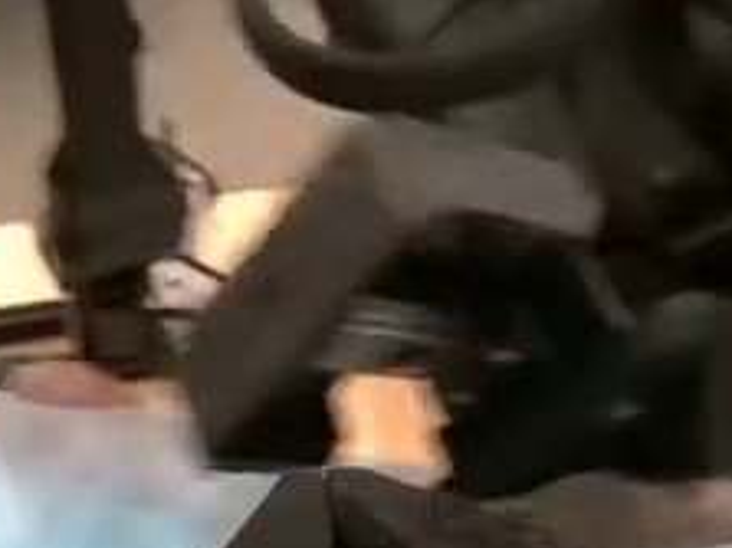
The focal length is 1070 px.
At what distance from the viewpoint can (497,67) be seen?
7.34 inches

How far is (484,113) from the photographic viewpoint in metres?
0.194

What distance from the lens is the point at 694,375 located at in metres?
0.140

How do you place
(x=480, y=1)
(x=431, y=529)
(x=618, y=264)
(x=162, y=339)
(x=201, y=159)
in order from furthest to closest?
(x=201, y=159) → (x=162, y=339) → (x=480, y=1) → (x=618, y=264) → (x=431, y=529)

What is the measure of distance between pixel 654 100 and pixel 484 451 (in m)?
0.066

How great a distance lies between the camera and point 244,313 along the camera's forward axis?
0.134m

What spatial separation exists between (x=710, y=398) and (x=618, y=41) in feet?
0.232

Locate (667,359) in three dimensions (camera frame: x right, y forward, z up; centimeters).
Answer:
(3.7, 13.8, -1.1)

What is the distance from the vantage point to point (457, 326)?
0.464 feet

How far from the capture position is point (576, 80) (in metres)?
0.183

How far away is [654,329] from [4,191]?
2119 mm

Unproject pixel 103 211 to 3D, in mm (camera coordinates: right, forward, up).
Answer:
(-146, 576, 34)

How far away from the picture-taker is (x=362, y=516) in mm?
91

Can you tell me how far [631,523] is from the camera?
14.9cm

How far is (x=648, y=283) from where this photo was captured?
170mm

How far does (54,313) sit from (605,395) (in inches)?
24.52

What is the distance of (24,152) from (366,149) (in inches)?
87.67

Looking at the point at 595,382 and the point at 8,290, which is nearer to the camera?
the point at 595,382

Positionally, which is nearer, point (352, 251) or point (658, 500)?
point (352, 251)

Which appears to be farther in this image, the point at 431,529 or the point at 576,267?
the point at 576,267

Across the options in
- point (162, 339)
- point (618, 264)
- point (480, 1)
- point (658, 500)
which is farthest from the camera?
point (162, 339)

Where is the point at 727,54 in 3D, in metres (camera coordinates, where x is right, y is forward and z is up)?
(0.056, 0.177, 0.034)
